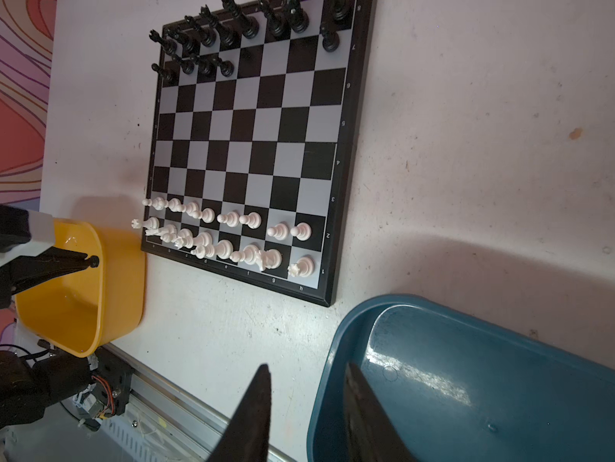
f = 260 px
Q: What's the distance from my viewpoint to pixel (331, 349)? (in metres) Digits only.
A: 0.186
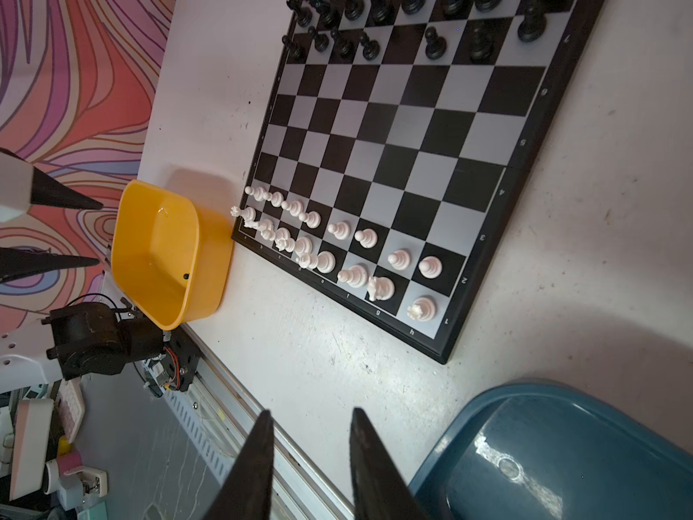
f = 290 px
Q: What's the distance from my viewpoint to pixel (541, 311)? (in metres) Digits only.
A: 0.223
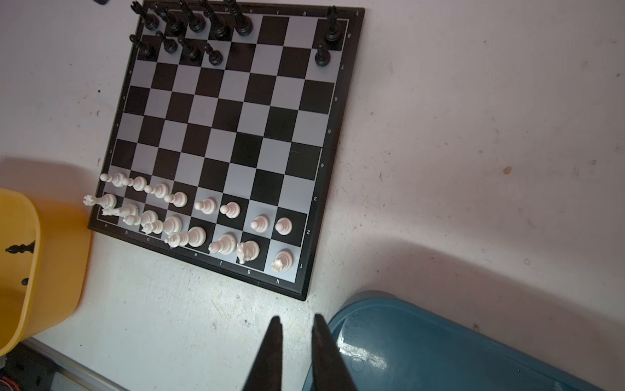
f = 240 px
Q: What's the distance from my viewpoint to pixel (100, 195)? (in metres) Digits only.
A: 0.275
